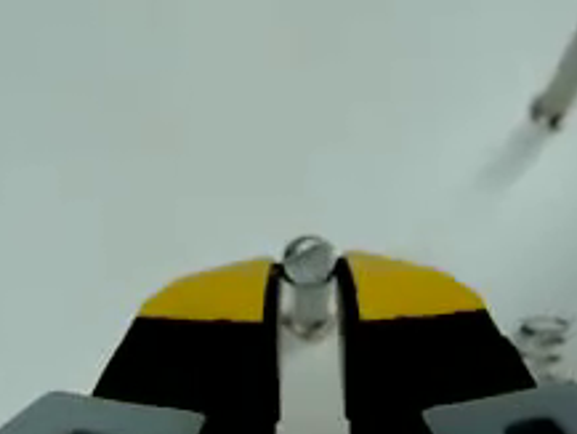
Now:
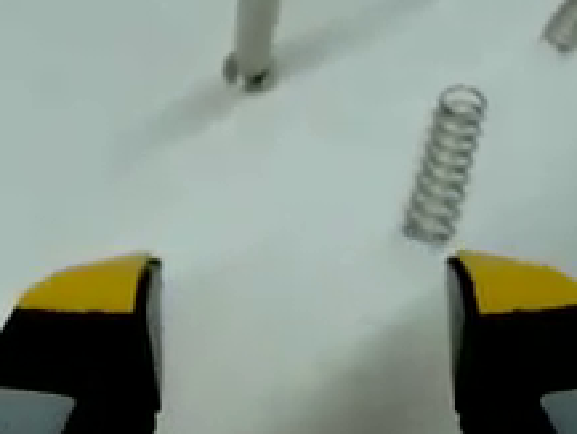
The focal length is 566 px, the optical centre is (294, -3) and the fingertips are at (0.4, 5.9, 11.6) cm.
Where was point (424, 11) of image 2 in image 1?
[499, 203]
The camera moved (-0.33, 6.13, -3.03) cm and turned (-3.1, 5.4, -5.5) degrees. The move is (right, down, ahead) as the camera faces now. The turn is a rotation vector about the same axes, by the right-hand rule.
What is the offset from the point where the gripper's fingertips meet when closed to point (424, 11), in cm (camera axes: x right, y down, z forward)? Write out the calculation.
In image 1: (499, 203)
Lens distortion: too large to triangulate
Depth ≈ 21.6 cm
Right of the camera = (x − centre x) × depth ÷ focal length = (424 − 294) × 21.6 ÷ 566 = 5.0 cm
Down from the camera = (y − centre y) × depth ÷ focal length = (11 − (-3)) × 21.6 ÷ 566 = 0.5 cm
From the fingertips = (right, down, depth) − fingertips = (5.0, 0.5, 21.6) − (0.4, 5.9, 11.6) = (4.6, -5.4, 10.0) cm
If I closed now, would that point be between the fingertips? no
